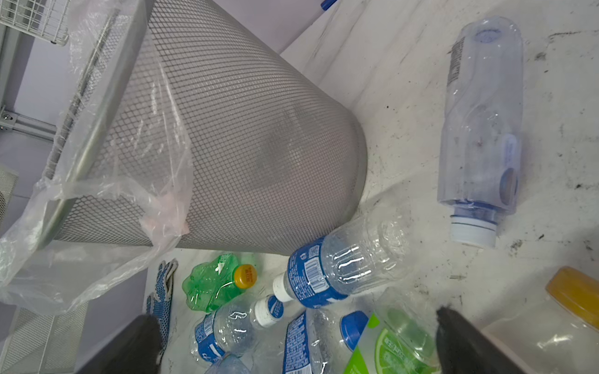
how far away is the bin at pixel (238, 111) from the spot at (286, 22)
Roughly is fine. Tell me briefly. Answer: Just about 0.40m.
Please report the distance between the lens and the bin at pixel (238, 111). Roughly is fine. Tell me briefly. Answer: That's 0.24m.
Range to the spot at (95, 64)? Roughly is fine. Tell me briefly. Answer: The spot at (95, 64) sits about 0.37m away.
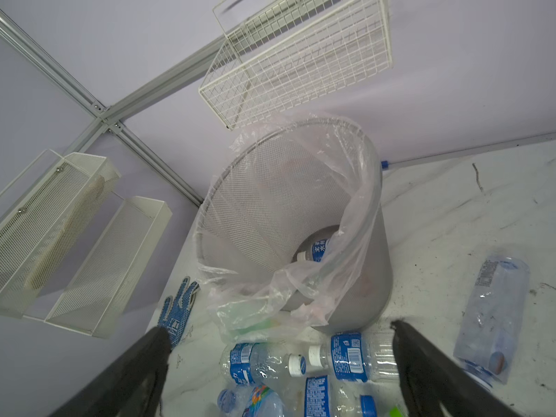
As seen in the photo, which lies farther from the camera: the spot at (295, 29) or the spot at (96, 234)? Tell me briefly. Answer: The spot at (96, 234) is further.
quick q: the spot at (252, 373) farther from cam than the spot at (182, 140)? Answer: no
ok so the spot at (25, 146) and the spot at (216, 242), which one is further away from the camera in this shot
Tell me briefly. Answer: The spot at (25, 146) is deeper.
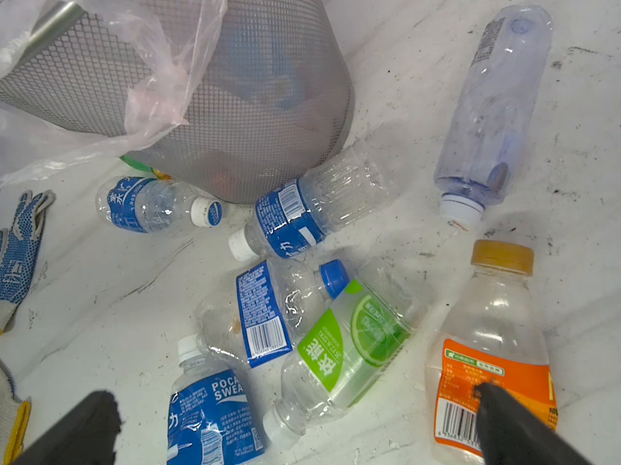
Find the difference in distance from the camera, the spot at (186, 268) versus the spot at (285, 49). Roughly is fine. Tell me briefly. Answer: Just about 0.19m.
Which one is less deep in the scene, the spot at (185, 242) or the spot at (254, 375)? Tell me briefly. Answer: The nearer one is the spot at (254, 375).
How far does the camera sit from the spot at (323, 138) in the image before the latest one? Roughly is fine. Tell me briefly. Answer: It's roughly 0.35m from the lens.
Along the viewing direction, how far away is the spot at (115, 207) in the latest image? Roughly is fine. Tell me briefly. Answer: The spot at (115, 207) in the latest image sits about 0.43m away.
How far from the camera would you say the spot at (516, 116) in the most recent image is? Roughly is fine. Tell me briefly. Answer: 0.30m, roughly.
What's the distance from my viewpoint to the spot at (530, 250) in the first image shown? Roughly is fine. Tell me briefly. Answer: It's 0.25m away.
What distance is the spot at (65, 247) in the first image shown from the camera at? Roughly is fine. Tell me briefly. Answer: The spot at (65, 247) in the first image shown sits about 0.21m away.
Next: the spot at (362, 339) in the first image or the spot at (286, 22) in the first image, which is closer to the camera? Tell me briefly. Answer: The spot at (362, 339) in the first image is in front.
